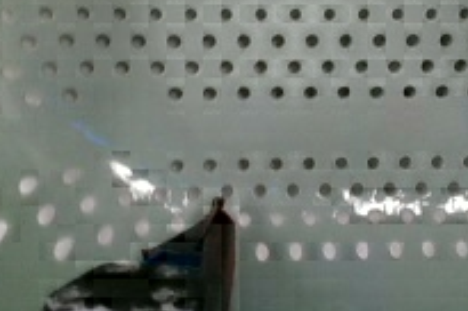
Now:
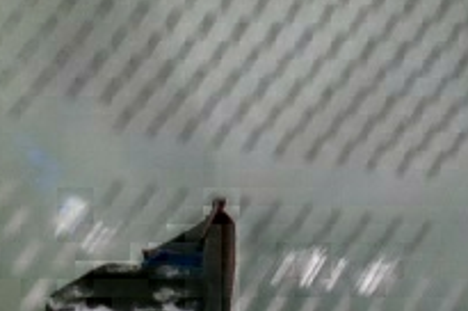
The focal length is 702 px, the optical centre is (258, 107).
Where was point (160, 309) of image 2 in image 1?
on the gripper
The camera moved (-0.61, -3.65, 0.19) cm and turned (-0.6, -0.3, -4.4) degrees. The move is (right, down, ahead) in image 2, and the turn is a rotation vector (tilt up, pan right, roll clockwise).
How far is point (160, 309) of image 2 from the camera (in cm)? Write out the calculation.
Same point in image 1: it moves with the camera, so can't triangulate
Depth by eye ≈ 10.8 cm
